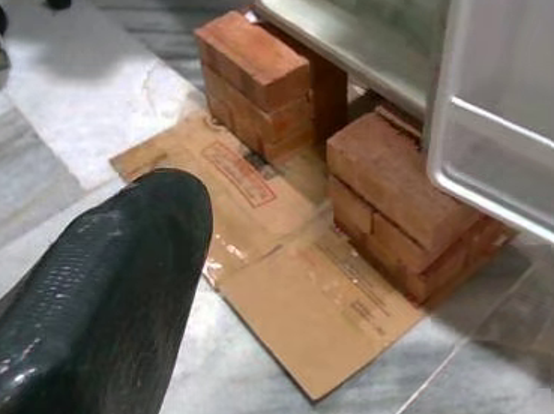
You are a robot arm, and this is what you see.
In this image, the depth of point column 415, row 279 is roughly 87.4 cm.
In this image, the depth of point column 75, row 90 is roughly 128.4 cm.
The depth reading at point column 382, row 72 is 86.8 cm.
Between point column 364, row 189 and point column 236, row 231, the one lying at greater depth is point column 236, row 231.
